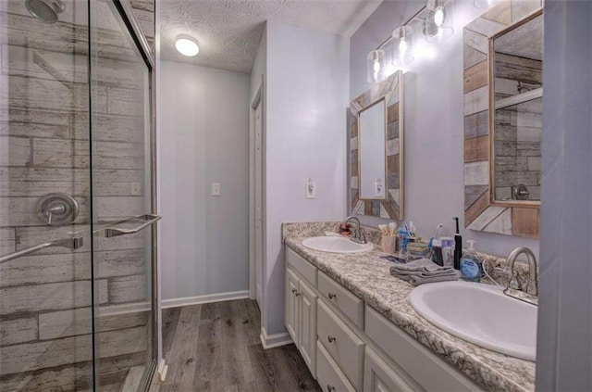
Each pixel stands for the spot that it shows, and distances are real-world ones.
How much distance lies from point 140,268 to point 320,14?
2.06 m

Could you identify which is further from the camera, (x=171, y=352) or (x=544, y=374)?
(x=171, y=352)

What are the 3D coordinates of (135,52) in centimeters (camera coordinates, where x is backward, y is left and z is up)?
(-142, 89, 79)

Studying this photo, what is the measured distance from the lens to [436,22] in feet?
4.01

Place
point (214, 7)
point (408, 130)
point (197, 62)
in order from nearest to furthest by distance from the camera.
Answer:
point (408, 130)
point (214, 7)
point (197, 62)

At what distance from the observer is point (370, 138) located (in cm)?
180

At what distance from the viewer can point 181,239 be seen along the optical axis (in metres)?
2.58

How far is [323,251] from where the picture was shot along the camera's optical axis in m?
1.47

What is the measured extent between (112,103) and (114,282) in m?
0.91

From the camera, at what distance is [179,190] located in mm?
2559

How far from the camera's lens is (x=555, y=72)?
307 mm

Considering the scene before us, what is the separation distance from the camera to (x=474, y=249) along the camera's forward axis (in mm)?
1079

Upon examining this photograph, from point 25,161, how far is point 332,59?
1974mm

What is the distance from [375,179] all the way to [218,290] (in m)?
1.98

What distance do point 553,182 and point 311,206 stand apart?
1.72 metres

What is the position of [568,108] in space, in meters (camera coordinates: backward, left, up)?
(-0.30, -0.31, 0.10)

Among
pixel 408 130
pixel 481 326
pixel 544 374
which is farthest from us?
pixel 408 130

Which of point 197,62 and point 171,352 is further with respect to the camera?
point 197,62

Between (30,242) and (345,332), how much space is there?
4.43 feet

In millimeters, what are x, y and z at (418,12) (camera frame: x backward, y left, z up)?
(-1400, -668, 998)

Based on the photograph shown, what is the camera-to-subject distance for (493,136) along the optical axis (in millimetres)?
1020

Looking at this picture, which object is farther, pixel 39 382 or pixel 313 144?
pixel 313 144

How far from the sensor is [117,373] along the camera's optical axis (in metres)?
1.28
